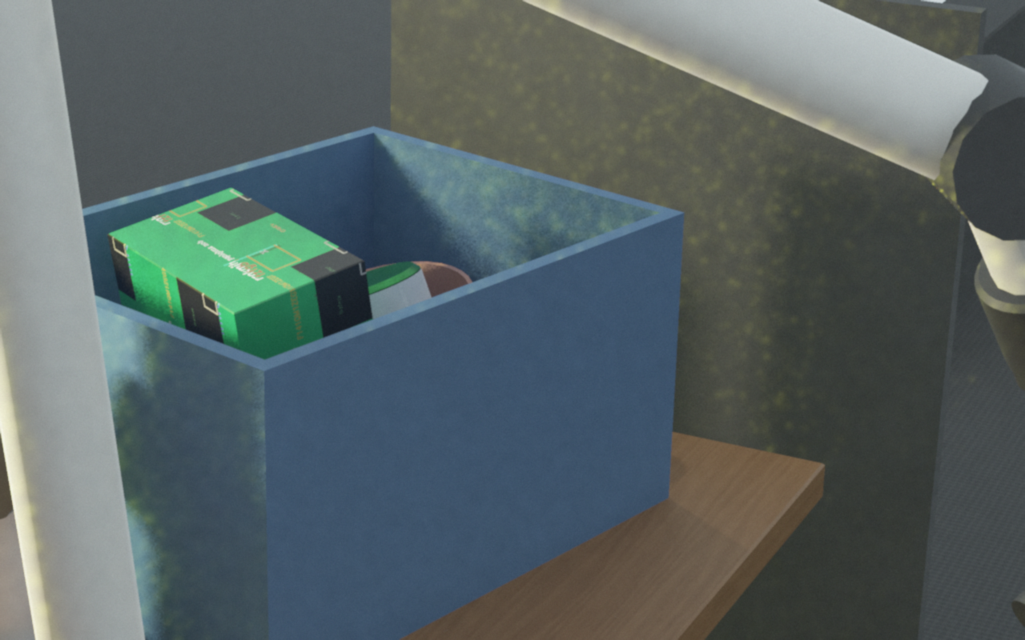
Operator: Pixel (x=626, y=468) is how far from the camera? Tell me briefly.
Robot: Measured from the camera, pixel (x=626, y=468) is 1.58 m away.
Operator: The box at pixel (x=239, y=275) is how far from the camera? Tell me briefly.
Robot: Measured from the camera, the box at pixel (x=239, y=275) is 1.42 m away.
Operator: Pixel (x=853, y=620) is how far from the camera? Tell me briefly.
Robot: Measured from the camera, pixel (x=853, y=620) is 2.09 m away.
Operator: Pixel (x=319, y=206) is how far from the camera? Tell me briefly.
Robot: Measured from the camera, pixel (x=319, y=206) is 1.69 m away.
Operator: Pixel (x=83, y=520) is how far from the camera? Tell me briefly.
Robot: Measured from the camera, pixel (x=83, y=520) is 1.06 m away.
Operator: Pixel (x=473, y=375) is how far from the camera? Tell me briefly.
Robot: Measured from the camera, pixel (x=473, y=375) is 1.42 m away.
